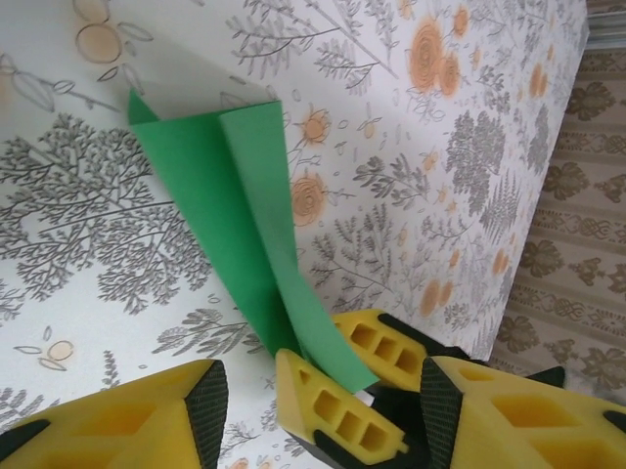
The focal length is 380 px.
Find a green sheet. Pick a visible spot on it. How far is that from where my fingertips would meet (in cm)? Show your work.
Where the fingertips would meet: pixel (323, 374), depth: about 9.4 cm
Green sheet: pixel (220, 161), depth: about 15.1 cm
Forward = object depth - fingertip depth = 15.1 - 9.4 = 5.7 cm
Right of the fingertips: about -4.0 cm
Down from the fingertips: about -6.4 cm
Total distance = sqrt(forward^2 + right^2 + down^2) = sqrt(5.7^2 + (-4.0)^2 + (-6.4)^2) = 9.5 cm
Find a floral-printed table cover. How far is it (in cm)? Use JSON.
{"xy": [424, 106], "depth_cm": 27.5}
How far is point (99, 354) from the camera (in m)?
0.14
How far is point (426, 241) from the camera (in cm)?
33.5
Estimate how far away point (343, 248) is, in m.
0.24
